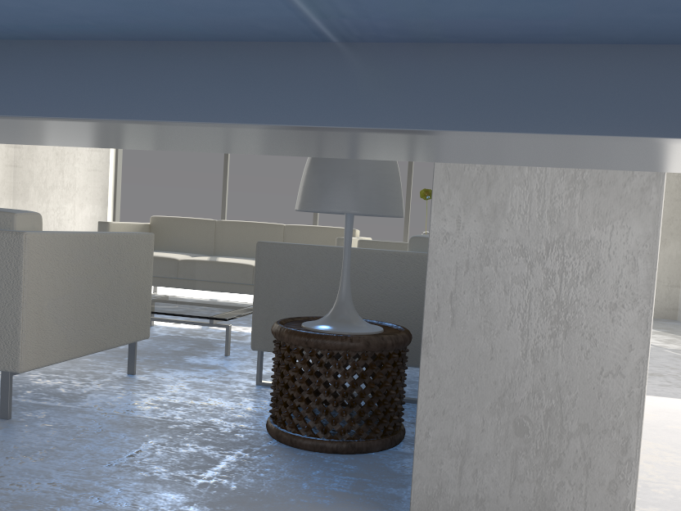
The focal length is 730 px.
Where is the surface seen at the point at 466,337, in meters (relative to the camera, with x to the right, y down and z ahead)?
(0.28, 0.18, 1.61)

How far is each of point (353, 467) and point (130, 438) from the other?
2.24ft

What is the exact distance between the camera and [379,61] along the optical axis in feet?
1.00

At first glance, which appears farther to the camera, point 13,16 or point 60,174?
point 60,174

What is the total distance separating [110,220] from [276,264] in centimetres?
565

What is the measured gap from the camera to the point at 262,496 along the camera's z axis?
177 centimetres

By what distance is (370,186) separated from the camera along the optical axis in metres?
2.17

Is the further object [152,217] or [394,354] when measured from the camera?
[152,217]

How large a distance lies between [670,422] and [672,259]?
13.9 feet

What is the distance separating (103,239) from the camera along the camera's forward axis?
2.65m

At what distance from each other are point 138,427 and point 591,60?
2.23 m

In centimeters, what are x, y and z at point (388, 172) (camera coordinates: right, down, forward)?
(15, -25, 221)

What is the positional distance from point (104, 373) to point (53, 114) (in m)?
2.86

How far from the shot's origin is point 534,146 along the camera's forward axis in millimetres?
326

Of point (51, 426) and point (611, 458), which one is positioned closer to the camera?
point (611, 458)

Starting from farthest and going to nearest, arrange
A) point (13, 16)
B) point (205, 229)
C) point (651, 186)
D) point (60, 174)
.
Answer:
point (60, 174), point (205, 229), point (651, 186), point (13, 16)

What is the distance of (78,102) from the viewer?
338mm

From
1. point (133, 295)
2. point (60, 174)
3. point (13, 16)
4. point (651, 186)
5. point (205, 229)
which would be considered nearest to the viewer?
point (13, 16)

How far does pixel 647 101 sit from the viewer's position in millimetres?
278

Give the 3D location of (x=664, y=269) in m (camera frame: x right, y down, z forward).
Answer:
(2.97, 0.12, 6.59)

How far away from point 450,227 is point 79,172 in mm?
7192

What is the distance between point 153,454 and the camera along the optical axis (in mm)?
2044

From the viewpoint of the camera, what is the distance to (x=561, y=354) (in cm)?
156
